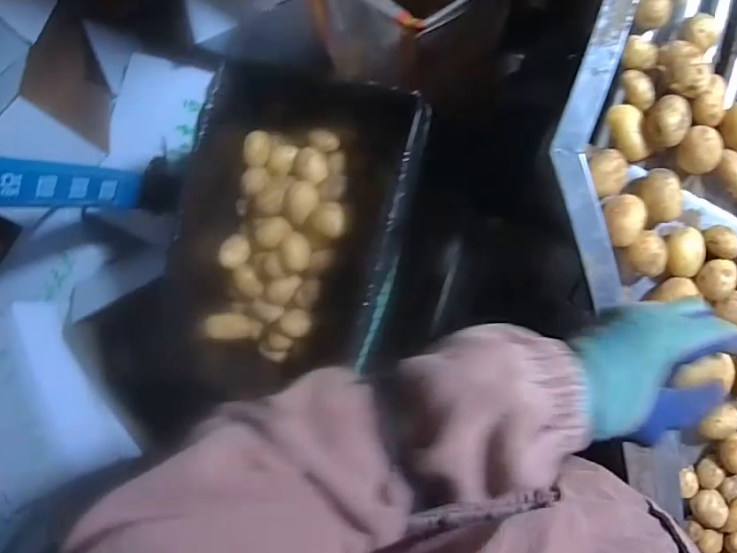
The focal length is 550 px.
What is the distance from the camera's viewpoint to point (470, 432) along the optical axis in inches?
11.09

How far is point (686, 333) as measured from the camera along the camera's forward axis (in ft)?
0.959

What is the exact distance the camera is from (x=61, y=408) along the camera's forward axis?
3.131 ft

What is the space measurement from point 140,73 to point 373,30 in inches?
24.61

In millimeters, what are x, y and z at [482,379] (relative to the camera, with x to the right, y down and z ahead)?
(62, 55, 286)

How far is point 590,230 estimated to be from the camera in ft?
1.285

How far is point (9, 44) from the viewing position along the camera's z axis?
799 millimetres

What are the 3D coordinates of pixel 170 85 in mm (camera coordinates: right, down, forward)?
(-417, -404, 1044)

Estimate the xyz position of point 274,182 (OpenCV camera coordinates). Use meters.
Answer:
(-0.123, -0.122, 0.697)

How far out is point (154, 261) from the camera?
109.8 centimetres

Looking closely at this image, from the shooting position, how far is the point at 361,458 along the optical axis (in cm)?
29.8

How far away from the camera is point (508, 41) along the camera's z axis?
0.779 meters

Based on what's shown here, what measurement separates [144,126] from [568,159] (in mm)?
909

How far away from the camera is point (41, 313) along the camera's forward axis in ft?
3.273
